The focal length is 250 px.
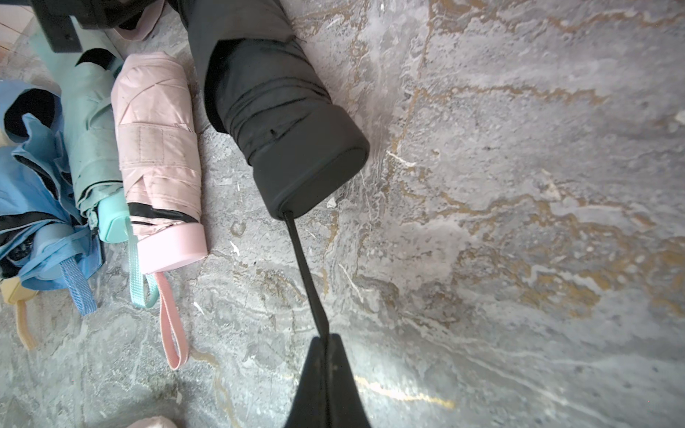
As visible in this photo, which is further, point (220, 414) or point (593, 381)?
point (220, 414)

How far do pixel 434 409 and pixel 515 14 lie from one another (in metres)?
0.181

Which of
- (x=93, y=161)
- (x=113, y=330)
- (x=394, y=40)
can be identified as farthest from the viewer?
(x=113, y=330)

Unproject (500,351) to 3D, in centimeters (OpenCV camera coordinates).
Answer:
(6.9, 5.7, 11.4)

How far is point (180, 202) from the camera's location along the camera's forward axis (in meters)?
0.172

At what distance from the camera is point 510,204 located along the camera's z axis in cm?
11.7

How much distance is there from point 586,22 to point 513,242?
0.095 m

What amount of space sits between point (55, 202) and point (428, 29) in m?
0.374

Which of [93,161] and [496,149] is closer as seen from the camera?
[496,149]

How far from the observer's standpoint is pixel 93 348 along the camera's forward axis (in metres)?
0.239

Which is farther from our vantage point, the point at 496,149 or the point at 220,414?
the point at 220,414

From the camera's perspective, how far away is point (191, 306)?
7.44 inches

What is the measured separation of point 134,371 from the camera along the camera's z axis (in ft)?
0.686

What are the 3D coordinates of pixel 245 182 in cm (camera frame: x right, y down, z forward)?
(-7.2, -2.2, 17.8)

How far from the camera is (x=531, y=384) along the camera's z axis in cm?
10.9

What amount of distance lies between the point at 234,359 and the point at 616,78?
0.809ft

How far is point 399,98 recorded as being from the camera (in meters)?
0.140

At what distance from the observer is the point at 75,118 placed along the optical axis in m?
0.205

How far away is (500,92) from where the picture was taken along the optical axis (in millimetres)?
122

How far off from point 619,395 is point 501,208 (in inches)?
2.94

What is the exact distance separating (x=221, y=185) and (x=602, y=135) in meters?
0.217

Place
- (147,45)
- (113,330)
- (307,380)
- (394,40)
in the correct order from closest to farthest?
(307,380)
(394,40)
(113,330)
(147,45)

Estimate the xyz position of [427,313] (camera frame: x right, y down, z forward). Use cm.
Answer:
(4.2, 4.6, 12.6)
